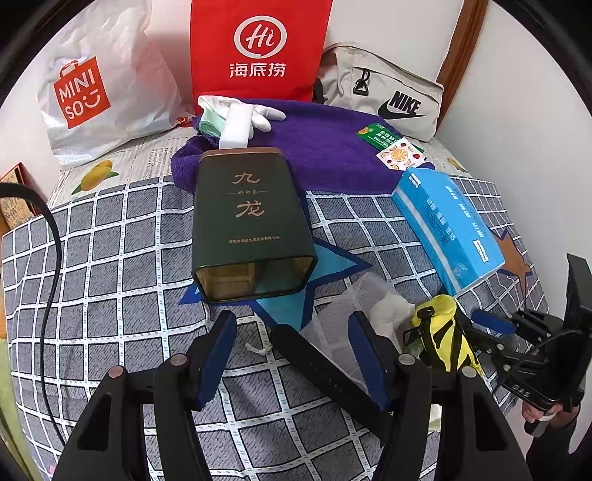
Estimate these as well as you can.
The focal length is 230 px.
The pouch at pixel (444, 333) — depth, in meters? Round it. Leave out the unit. 0.16
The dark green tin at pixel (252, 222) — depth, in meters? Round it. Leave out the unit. 0.14
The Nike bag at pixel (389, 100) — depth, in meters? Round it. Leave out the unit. 0.36
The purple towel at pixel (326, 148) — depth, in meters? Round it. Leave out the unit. 0.31
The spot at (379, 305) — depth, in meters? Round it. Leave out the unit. 0.19
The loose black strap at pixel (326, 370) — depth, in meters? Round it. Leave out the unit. 0.15
